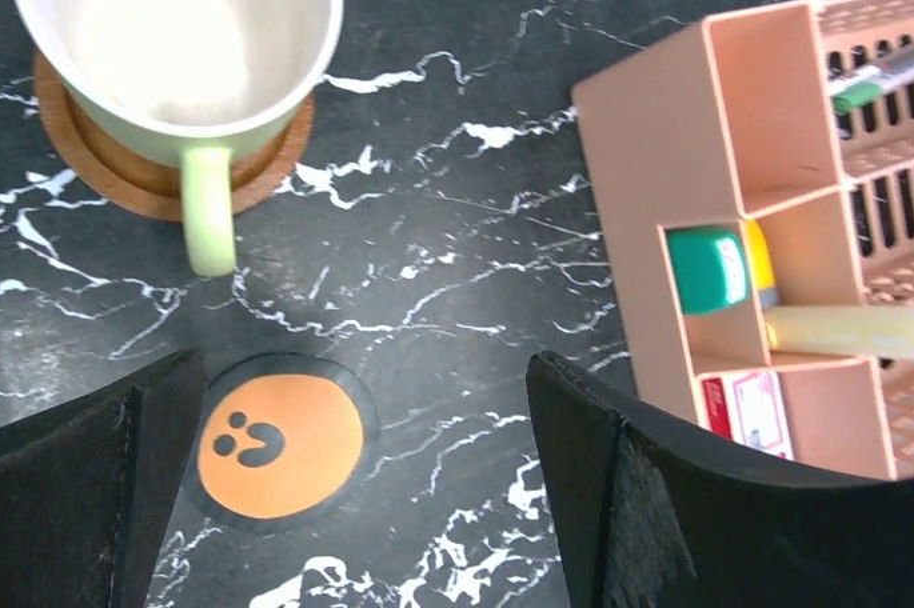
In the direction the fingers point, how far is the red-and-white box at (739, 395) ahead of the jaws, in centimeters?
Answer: 6.9 cm
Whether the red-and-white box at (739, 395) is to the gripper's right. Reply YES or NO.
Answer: YES
